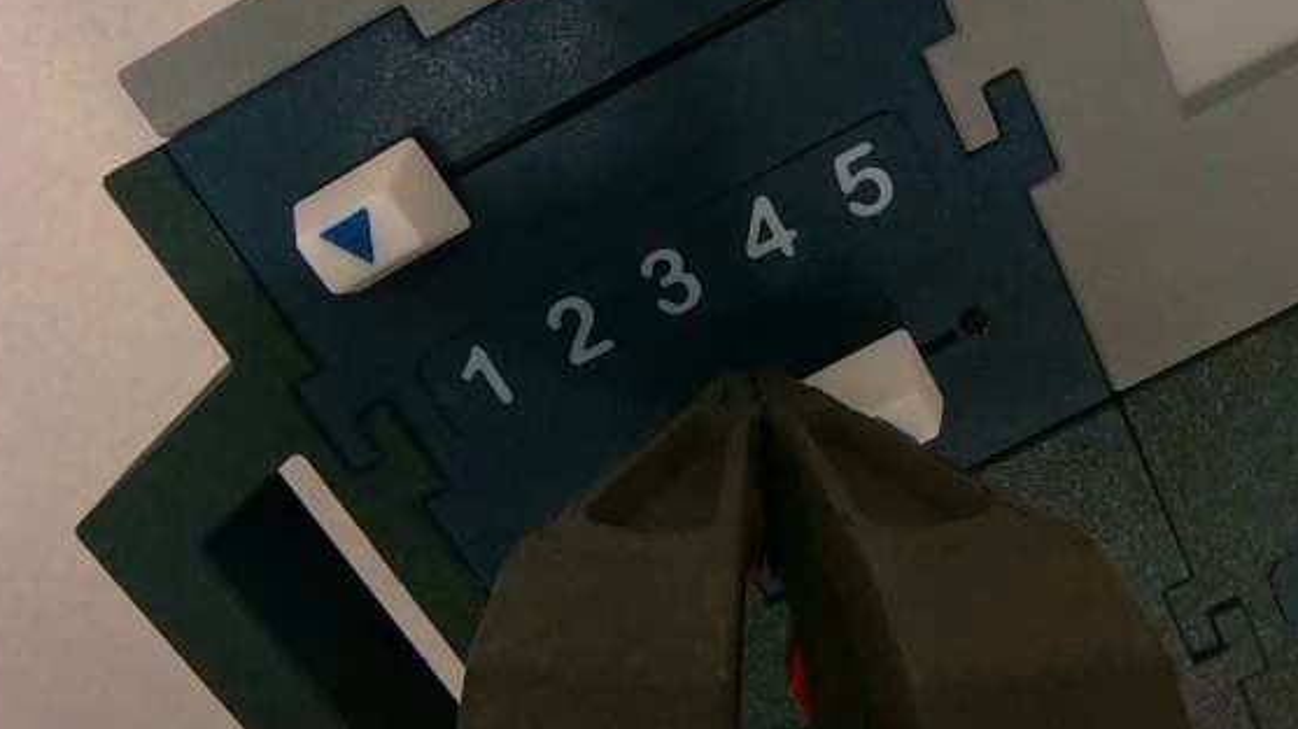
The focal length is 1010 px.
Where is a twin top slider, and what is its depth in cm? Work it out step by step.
Pixel: (381, 229)
Edge pixels: (306, 260), (443, 180)
Size in the image = sqrt((443 - 306)^2 + (260 - 180)^2) = 159 px
Physical size: about 1.9 cm
Distance = focal length * physical size / size in the image = 1010 * 1.9 / 159 = 12.1 cm
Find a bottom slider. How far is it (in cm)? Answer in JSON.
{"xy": [879, 380], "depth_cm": 14.1}
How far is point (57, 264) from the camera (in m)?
0.224
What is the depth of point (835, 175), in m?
0.137
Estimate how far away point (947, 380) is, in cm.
14.8
